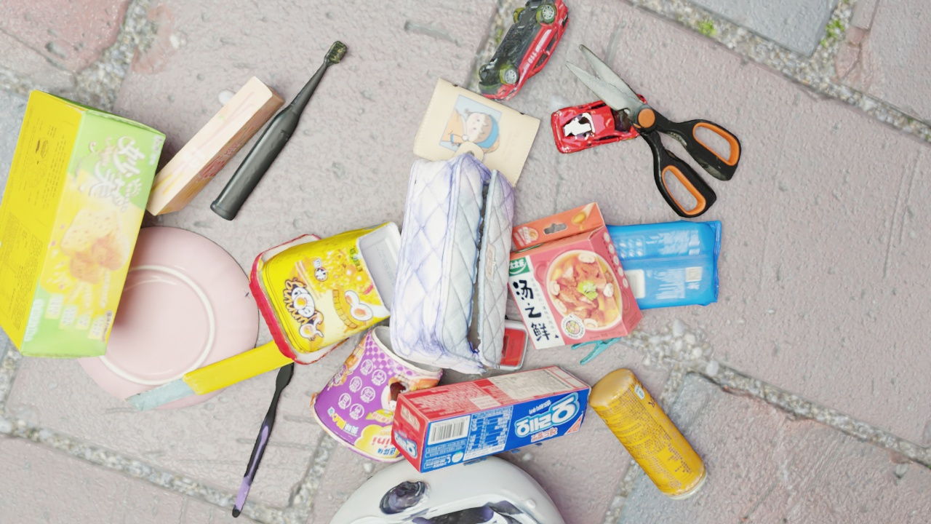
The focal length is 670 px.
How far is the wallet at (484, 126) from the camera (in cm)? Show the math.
Edges: (423, 116), (527, 158)
True span parallel to the image plane ≈ 11.6 cm
Span in the image = √((527 − 423)² + (158 − 116)²) = 112 px
Distance from the camera = focal length × true span / span in the image = 670 × 11.6 / 112 = 69.4 cm
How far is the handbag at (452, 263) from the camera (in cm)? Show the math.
Edges: (461, 154), (443, 368)
True span parallel to the image plane ≈ 20.2 cm
Span in the image = √((461 − 443)² + (368 − 154)²) = 215 px
Distance from the camera = focal length × true span / span in the image = 670 × 20.2 / 215 = 62.9 cm
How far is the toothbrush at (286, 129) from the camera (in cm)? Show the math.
Edges: (342, 42), (219, 215)
True span parallel to the image plane ≈ 21.4 cm
Span in the image = √((342 − 219)² + (215 − 42)²) = 212 px
Distance from the camera = focal length × true span / span in the image = 670 × 21.4 / 212 = 67.6 cm
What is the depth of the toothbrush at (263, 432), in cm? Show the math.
Edges: (289, 364), (232, 516)
True span parallel to the image plane ≈ 17.4 cm
Span in the image = √((289 − 232)² + (516 − 364)²) = 162 px
Distance from the camera = focal length × true span / span in the image = 670 × 17.4 / 162 = 72.0 cm
